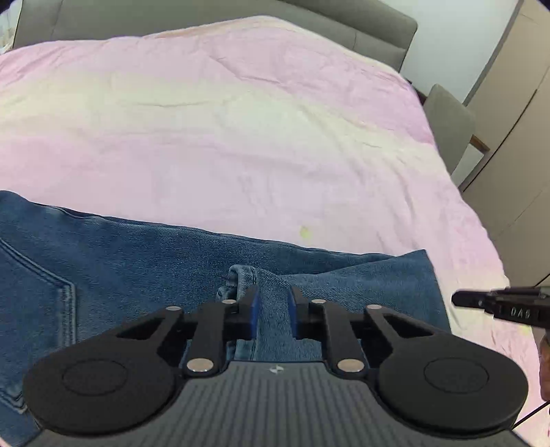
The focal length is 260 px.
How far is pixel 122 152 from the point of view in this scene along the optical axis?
0.998 feet

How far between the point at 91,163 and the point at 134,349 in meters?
0.33

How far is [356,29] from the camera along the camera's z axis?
3.075 ft

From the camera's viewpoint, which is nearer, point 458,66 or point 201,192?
point 201,192

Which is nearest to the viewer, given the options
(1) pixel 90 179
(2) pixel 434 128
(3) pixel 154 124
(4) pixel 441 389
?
(4) pixel 441 389

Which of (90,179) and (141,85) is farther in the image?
(141,85)

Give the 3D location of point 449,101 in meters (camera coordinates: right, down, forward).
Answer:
(0.845, -0.644, 0.965)

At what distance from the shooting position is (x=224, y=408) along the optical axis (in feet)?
0.15

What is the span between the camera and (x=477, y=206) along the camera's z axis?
1.52m

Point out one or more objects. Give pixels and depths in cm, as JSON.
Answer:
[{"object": "grey headboard", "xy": [240, 13], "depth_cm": 78.8}, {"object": "grey chair", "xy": [447, 127], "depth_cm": 105.2}]

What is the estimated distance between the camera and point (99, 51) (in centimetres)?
45.9

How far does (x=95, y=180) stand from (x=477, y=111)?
91.78 inches

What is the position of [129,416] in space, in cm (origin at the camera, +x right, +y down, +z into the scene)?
(-3.4, 4.2, 3.8)

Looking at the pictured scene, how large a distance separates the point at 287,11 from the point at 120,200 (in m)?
1.12

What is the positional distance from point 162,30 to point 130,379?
1.18 metres

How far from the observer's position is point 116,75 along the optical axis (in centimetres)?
41.9

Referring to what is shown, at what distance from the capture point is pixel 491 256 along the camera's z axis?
1.533 feet

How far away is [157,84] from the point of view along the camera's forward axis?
44.6 centimetres
